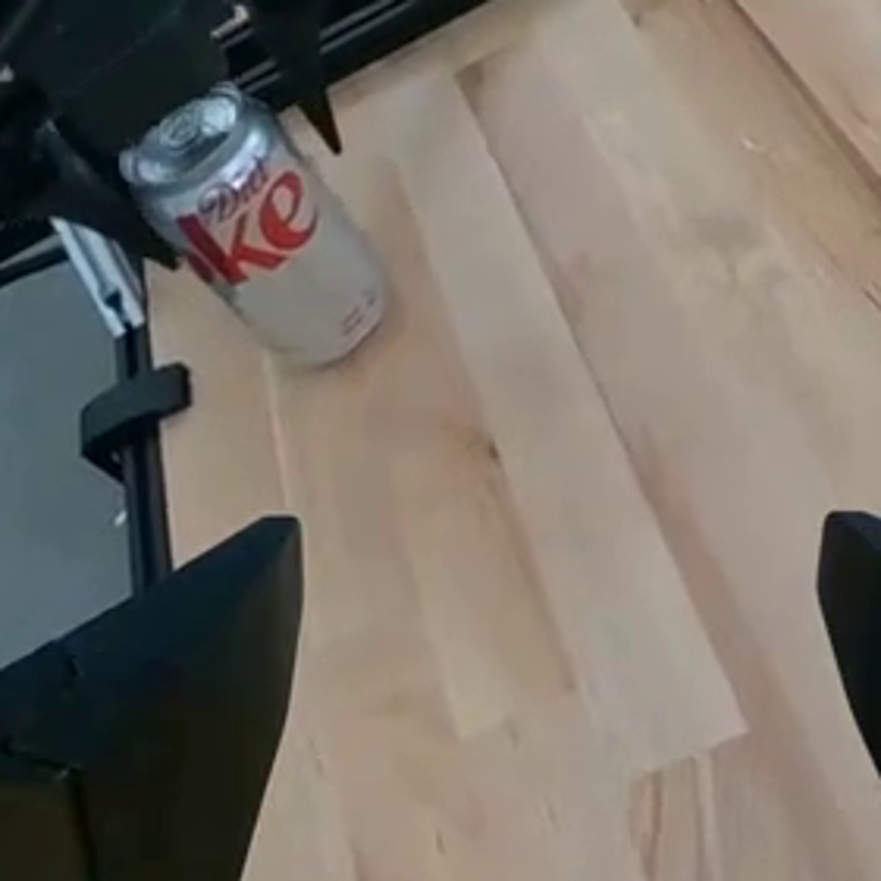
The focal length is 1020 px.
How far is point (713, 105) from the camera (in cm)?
46.1
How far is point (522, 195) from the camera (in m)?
0.475
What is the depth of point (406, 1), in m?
0.565
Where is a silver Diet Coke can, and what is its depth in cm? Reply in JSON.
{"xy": [239, 202], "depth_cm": 38.5}
